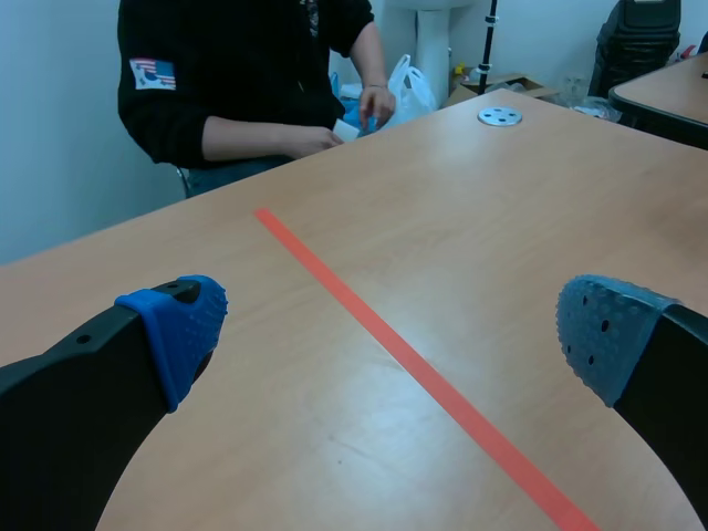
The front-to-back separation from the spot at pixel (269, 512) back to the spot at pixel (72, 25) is five hundred two millimetres.
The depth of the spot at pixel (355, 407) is three hundred fifty-five millimetres.
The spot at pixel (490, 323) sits four hundred thirteen millimetres from the camera.
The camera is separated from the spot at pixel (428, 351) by three hundred ninety-two millimetres.
